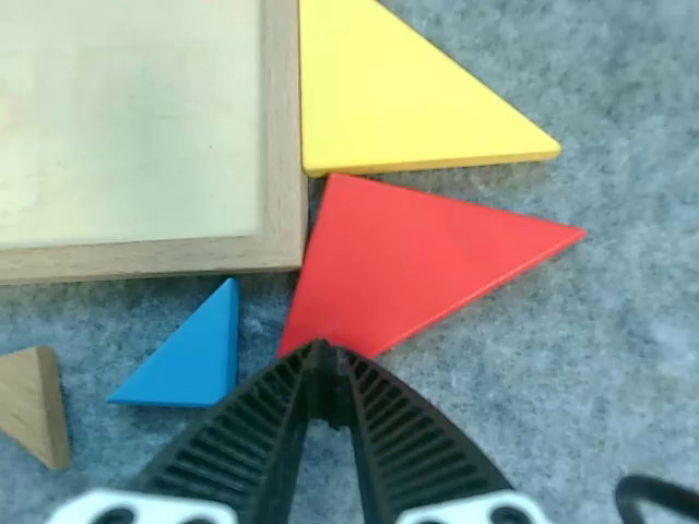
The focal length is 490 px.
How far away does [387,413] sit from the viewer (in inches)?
3.90

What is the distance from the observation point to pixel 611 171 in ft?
0.439

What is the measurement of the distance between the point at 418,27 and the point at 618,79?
5.8 cm

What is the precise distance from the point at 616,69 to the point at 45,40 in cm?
17.3

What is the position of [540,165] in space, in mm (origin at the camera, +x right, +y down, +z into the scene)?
(49, -27, 136)

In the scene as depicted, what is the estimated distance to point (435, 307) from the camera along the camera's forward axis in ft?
0.408

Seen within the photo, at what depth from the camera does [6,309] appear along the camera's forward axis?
0.491ft

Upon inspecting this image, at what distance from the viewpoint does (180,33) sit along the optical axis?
0.495 ft

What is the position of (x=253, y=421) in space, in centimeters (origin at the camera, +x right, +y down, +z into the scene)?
(-2.1, 3.1, 9.6)

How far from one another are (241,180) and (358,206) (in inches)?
1.44

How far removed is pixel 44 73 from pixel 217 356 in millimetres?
108

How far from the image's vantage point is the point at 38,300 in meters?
0.149

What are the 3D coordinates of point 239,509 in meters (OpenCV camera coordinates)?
(-0.019, 0.039, 0.077)

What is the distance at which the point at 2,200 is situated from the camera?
15.2cm

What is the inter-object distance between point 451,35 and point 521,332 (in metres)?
0.087

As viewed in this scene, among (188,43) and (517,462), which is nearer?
(517,462)

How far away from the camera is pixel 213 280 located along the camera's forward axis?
0.469 feet

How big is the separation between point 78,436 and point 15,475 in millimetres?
23

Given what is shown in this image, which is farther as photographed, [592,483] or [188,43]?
[188,43]

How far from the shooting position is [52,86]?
0.154 metres
